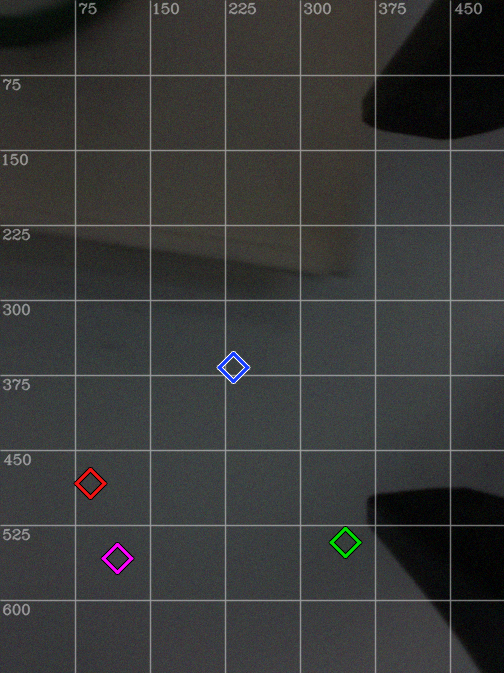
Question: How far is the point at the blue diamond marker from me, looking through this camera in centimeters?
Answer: roughly 35.7 cm

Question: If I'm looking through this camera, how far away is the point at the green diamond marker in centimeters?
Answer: roughly 36.6 cm

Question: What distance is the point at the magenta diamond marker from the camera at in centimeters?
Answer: roughly 34.1 cm

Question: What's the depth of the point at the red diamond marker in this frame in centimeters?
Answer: roughly 33.9 cm

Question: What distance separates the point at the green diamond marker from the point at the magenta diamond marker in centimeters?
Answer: roughly 12.7 cm

